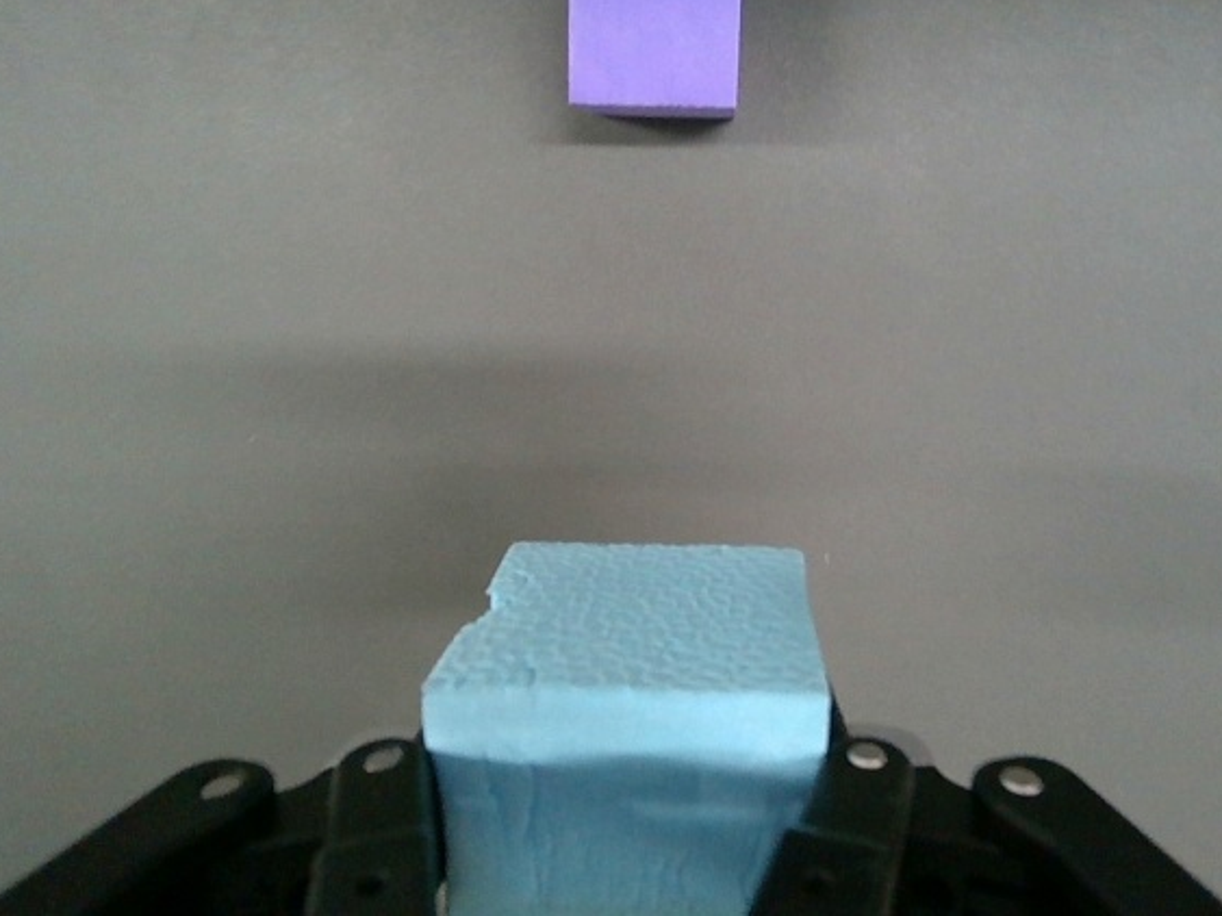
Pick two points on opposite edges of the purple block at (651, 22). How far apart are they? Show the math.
True size ~ 6.1 cm
Edges: (569, 22), (741, 22)
Size in pixels = 741 - 569 = 172 px
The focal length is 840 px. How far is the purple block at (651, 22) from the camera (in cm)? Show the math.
Depth = focal length * true size / size in pixels = 840 * 6.1 / 172 = 29.8 cm
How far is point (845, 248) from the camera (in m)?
0.370
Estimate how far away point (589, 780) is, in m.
0.117
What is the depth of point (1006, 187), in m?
0.360
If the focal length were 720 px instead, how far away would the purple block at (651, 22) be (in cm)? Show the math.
Depth = focal length * true size / size in pixels = 720 * 6.1 / 172 = 25.5 cm
